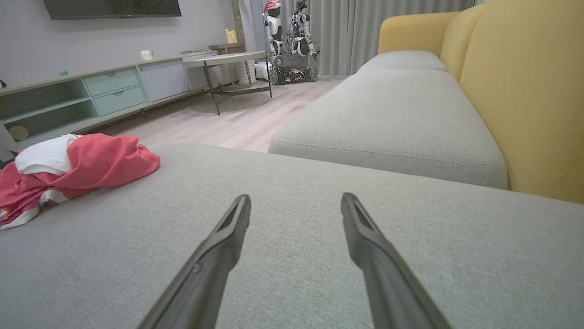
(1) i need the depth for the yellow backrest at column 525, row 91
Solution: 461mm.
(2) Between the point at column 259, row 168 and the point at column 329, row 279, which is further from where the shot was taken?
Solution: The point at column 259, row 168.
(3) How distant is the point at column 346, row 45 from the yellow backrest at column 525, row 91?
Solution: 3340mm.
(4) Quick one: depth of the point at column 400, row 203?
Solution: 276mm.
